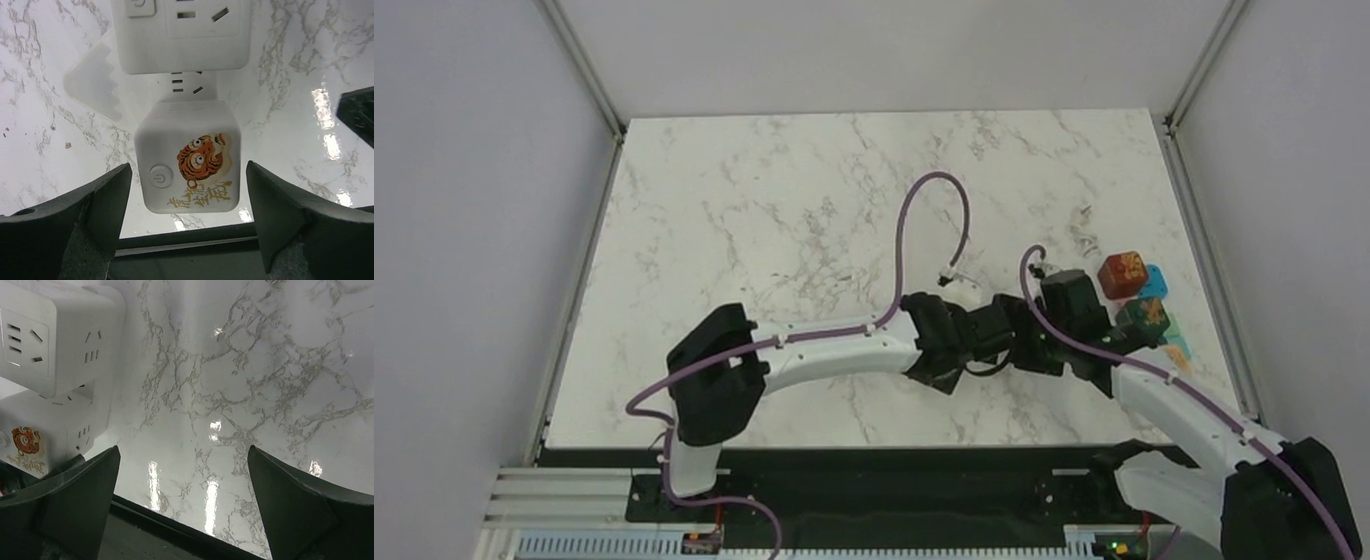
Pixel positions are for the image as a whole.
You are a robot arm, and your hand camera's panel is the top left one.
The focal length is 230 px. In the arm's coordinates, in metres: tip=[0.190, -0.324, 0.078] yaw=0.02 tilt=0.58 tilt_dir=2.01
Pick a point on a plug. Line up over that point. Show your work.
Plug: pixel (175, 131)
Where the gripper would land: (187, 169)
Offset right in the image ≈ 0.001 m
Offset up in the image ≈ 0.034 m
Image right, in the arm's axes = (cos(yaw), sin(yaw)) = (cos(0.02), sin(0.02)) = (1.000, 0.020)
Image up, in the arm's axes = (-sin(yaw), cos(yaw)) = (-0.020, 1.000)
Move = offset right * image right + offset up * image up = 0.001 * (1.000, 0.020) + 0.034 * (-0.020, 1.000) = (0.000, 0.034) m
Goal = tip + move = (0.190, -0.324) + (0.000, 0.034) = (0.190, -0.290) m
Length of the move = sqrt(0.000^2 + 0.034^2) = 0.034 m
Already lined up (within 0.02 m)? 0.034 >= 0.02, so no
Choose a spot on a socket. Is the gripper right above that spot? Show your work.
Socket: pixel (181, 35)
Where the gripper would land: (187, 169)
Offset right in the image ≈ 0.006 m (measured parallel to the ground, though from here the point appears left of the landing spot)
Offset up in the image ≈ 0.078 m
Image right, in the arm's axes = (cos(yaw), sin(yaw)) = (cos(0.02), sin(0.02)) = (1.000, 0.020)
Image up, in the arm's axes = (-sin(yaw), cos(yaw)) = (-0.020, 1.000)
Move = offset right * image right + offset up * image up = 0.006 * (1.000, 0.020) + 0.078 * (-0.020, 1.000) = (0.004, 0.078) m
Goal = tip + move = (0.190, -0.324) + (0.004, 0.078) = (0.194, -0.246) m
Length of the move = sqrt(0.004^2 + 0.078^2) = 0.078 m
Lined up (within 0.02 m)? 0.078 >= 0.02, so no
